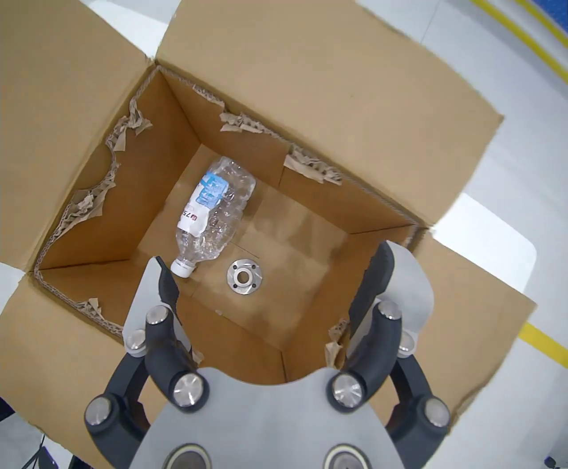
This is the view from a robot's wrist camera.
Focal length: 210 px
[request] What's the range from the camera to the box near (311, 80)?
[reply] approximately 0.184m
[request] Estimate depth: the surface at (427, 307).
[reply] approximately 0.079m
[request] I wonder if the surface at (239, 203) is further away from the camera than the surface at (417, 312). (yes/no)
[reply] yes
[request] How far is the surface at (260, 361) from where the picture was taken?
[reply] approximately 0.280m
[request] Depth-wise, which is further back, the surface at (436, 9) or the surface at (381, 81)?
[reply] the surface at (436, 9)
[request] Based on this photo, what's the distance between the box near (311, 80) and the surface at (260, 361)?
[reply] approximately 0.323m
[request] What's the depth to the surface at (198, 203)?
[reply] approximately 0.287m
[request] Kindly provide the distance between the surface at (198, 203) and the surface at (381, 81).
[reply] approximately 0.246m
